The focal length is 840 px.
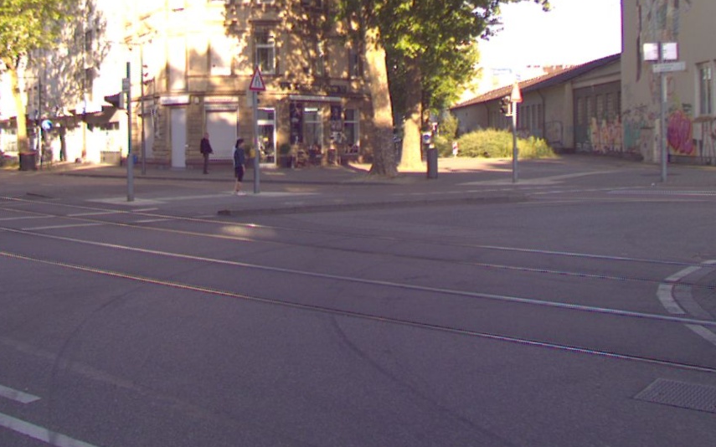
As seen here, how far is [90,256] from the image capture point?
37.2ft

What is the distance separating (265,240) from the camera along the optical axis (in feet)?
42.7

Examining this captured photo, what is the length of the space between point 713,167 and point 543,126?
26.5 m

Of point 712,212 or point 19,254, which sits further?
point 712,212

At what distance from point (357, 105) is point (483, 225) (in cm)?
3232

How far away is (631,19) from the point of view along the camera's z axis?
41705mm

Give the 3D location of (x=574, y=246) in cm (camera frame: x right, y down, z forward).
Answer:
(295, 28, 1201)

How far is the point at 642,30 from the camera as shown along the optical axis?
40.2 m

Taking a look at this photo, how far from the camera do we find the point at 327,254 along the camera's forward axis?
441 inches

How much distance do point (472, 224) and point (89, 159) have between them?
46.6 m

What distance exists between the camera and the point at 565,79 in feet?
180

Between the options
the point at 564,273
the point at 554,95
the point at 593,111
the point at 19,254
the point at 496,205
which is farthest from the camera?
the point at 554,95

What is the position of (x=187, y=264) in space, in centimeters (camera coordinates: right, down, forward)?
(-218, 50, 1057)

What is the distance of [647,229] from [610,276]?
506 centimetres

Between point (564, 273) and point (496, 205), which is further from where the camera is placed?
point (496, 205)

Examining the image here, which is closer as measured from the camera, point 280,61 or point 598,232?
point 598,232

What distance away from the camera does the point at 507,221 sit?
15.6 meters

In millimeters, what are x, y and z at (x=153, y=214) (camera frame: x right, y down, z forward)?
(-4400, -170, 17680)

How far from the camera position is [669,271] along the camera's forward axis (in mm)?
9669

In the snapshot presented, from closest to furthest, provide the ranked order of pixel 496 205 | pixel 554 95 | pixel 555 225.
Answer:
pixel 555 225
pixel 496 205
pixel 554 95

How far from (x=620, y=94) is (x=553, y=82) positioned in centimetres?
1221

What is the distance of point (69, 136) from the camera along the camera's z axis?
6085cm

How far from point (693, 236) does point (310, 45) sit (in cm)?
3229
